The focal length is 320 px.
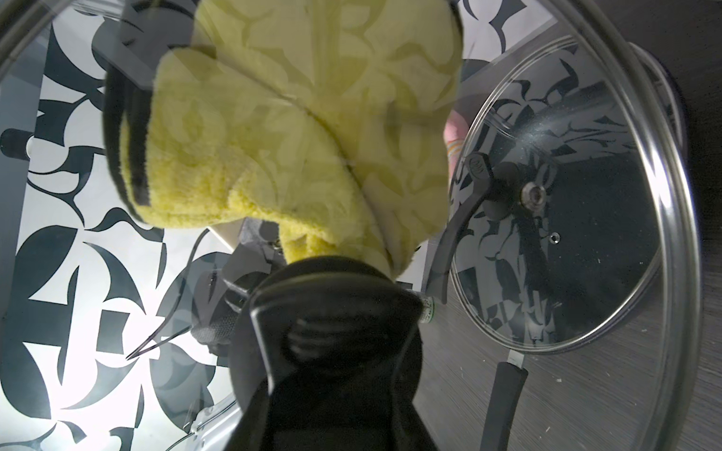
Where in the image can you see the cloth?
(306, 126)

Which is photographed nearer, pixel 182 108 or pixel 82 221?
pixel 182 108

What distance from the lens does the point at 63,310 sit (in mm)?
667

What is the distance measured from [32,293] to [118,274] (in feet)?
0.573

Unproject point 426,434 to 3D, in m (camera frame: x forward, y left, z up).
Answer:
(0.079, -0.015, -0.046)

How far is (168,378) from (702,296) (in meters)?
0.889

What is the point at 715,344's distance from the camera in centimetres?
26.9

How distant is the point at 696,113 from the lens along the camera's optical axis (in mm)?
301

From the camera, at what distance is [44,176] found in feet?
2.139

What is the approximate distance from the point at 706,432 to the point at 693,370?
0.226m

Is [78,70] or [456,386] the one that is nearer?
[456,386]

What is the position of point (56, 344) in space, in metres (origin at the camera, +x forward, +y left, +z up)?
(0.664, 0.678, -0.246)

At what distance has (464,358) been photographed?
0.587m

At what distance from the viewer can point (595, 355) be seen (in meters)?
0.358

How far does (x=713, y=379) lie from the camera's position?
0.878 ft

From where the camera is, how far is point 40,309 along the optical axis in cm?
65.6

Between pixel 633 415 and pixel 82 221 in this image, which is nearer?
pixel 633 415

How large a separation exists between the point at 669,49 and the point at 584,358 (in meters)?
0.305
